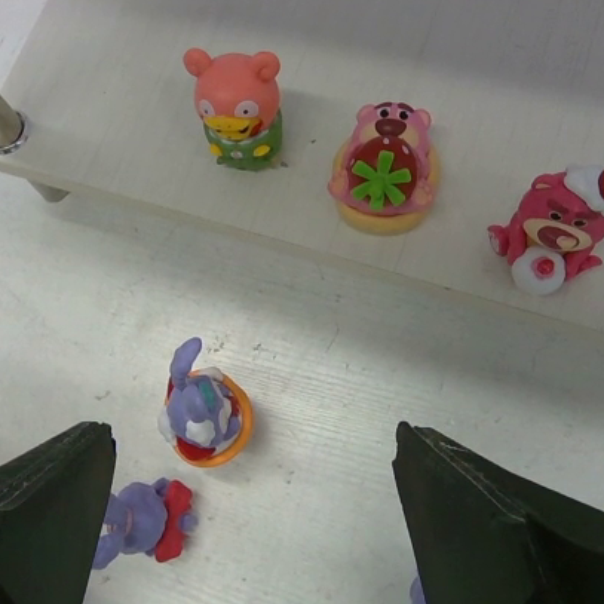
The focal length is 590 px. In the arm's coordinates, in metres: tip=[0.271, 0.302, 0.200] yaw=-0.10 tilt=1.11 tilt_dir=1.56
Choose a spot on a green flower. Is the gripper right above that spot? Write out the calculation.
Green flower: pixel (380, 165)
Where the gripper would land: (306, 444)
Gap right in the picture ≈ 0.042 m
Gap up in the picture ≈ 0.109 m
Picture right, in the arm's axes = (cos(yaw), sin(yaw)) = (cos(-0.10), sin(-0.10)) = (0.995, -0.100)
Picture up, in the arm's axes = (-sin(yaw), cos(yaw)) = (0.100, 0.995)
Move = gap right × picture right + gap up × picture up = 0.042 × (0.995, -0.100) + 0.109 × (0.100, 0.995) = (0.053, 0.104) m
Goal = tip + move = (0.271, 0.302) + (0.053, 0.104) = (0.324, 0.406) m
Distance to move = √(0.053² + 0.104²) = 0.117 m
Lined up (within 0.02 m)? 0.117 ≥ 0.02, so no
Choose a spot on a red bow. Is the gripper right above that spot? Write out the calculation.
Red bow: pixel (174, 521)
Where the gripper would land: (306, 444)
Gap right in the picture ≈ -0.069 m
Gap up in the picture ≈ -0.042 m
Picture right, in the arm's axes = (cos(yaw), sin(yaw)) = (cos(-0.10), sin(-0.10)) = (0.995, -0.100)
Picture up, in the arm's axes = (-sin(yaw), cos(yaw)) = (0.100, 0.995)
Move = gap right × picture right + gap up × picture up = -0.069 × (0.995, -0.100) + (-0.042) × (0.100, 0.995) = (-0.073, -0.035) m
Goal = tip + move = (0.271, 0.302) + (-0.073, -0.035) = (0.198, 0.267) m
Distance to move = √((-0.073)² + (-0.035)²) = 0.081 m
Lined up (within 0.02 m)? 0.081 ≥ 0.02, so no
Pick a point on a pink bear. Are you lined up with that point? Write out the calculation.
Pink bear: pixel (239, 106)
Where the gripper would land: (306, 444)
Gap right in the picture ≈ -0.018 m
Gap up in the picture ≈ 0.145 m
Picture right, in the arm's axes = (cos(yaw), sin(yaw)) = (cos(-0.10), sin(-0.10)) = (0.995, -0.100)
Picture up, in the arm's axes = (-sin(yaw), cos(yaw)) = (0.100, 0.995)
Move = gap right × picture right + gap up × picture up = -0.018 × (0.995, -0.100) + 0.145 × (0.100, 0.995) = (-0.003, 0.146) m
Goal = tip + move = (0.271, 0.302) + (-0.003, 0.146) = (0.268, 0.448) m
Distance to move = √((-0.003)² + 0.146²) = 0.146 m
Lined up (within 0.02 m)? 0.146 ≥ 0.02, so no
